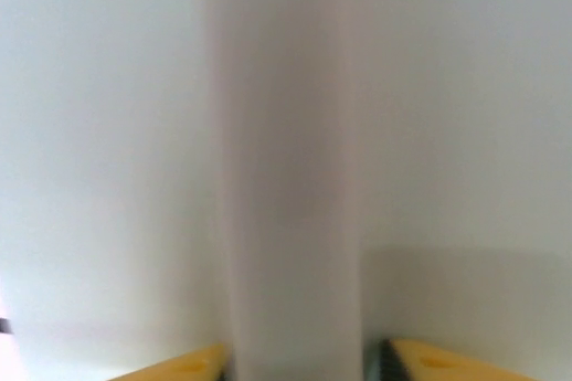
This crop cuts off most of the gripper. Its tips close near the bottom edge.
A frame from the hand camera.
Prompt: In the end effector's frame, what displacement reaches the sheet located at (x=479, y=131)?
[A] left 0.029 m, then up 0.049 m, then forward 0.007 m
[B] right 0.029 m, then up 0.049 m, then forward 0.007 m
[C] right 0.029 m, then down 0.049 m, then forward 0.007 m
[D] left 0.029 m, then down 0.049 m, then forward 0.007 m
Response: [B] right 0.029 m, then up 0.049 m, then forward 0.007 m

